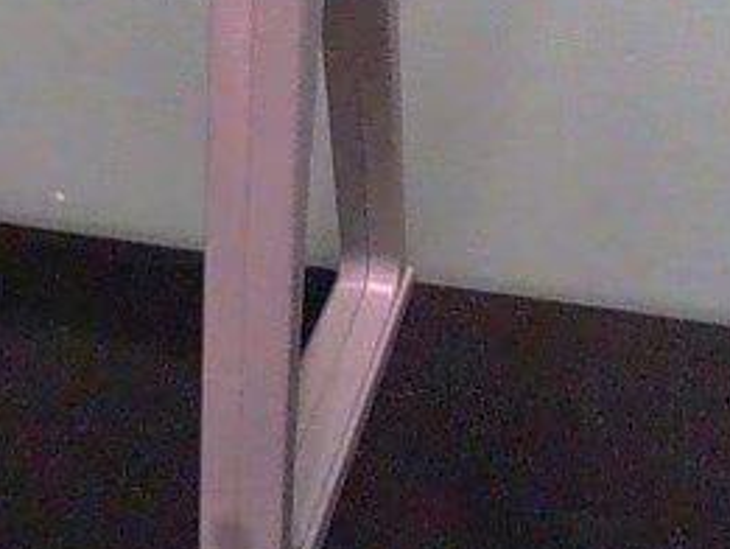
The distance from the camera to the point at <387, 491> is 32.9 centimeters.
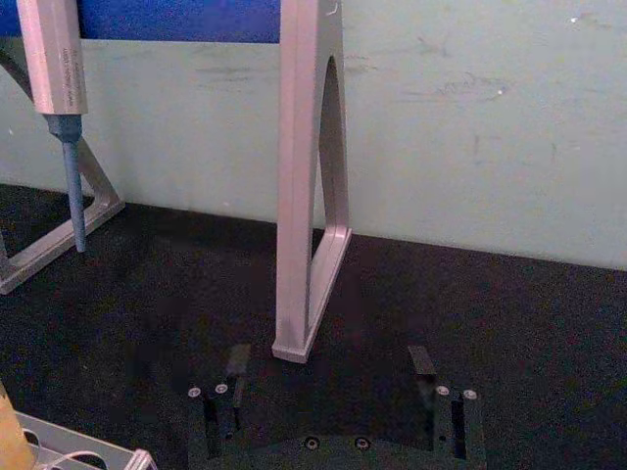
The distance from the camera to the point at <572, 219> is 35.2 centimeters.
